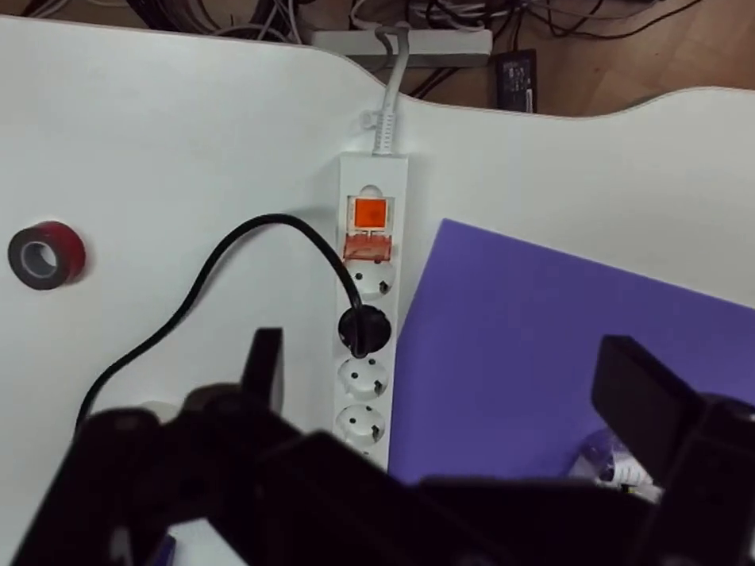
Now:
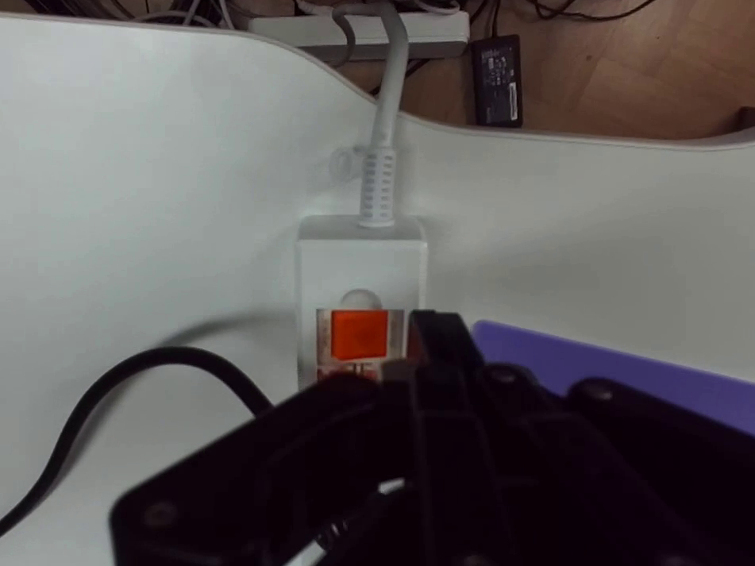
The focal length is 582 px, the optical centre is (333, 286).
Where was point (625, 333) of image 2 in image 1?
[532, 230]
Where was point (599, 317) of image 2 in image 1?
[516, 219]
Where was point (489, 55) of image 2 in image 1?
[509, 65]
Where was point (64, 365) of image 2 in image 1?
[202, 235]
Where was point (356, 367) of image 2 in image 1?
[367, 233]
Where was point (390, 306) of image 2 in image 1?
[387, 196]
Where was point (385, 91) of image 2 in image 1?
[391, 80]
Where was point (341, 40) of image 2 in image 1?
[383, 51]
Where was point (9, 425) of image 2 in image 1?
[166, 272]
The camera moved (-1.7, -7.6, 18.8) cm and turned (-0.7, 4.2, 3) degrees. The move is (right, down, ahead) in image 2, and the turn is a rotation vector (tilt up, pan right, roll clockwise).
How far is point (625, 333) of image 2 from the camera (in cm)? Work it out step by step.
Same point in image 1: (532, 230)
Lens distortion: small
Without the rotation = (532, 230) rotated by (0.7, -4.2, -3) degrees = (482, 215)
Disparity in x = 482 - 625 = -143 px
Pixels from centre = 482 - 333 = 149 px
Depth = (focal length * move right - pixels from centre * move ahead) / disparity = (582 * (-1.7) - 149 * 18.8) / (-143) = (-989.4 - 2801.2) / (-143) = -3790.6 / (-143) = 26.5 cm
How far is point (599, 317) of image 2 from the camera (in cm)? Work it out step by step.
Same point in image 1: (516, 219)
Lens distortion: small
Without the rotation = (516, 219) rotated by (0.7, -4.2, -3) degrees = (467, 205)
Disparity in x = 467 - 599 = -132 px
Pixels from centre = 467 - 333 = 134 px
Depth = (focal length * move right - pixels from centre * move ahead) / disparity = (582 * (-1.7) - 134 * 18.8) / (-132) = (-989.4 - 2519.2) / (-132) = -3508.6 / (-132) = 26.6 cm
